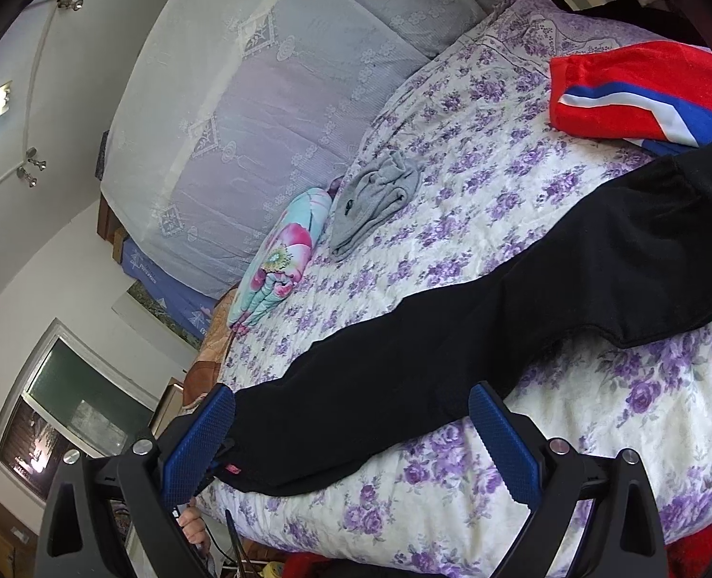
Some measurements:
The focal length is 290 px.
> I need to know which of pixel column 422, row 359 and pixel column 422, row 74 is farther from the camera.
pixel column 422, row 74
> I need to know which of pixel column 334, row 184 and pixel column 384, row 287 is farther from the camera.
pixel column 334, row 184
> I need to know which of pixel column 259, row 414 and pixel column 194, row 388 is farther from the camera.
pixel column 194, row 388
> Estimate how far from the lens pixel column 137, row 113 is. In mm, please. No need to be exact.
~850 mm
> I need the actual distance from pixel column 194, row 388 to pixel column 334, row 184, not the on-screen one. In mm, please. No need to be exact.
~930 mm
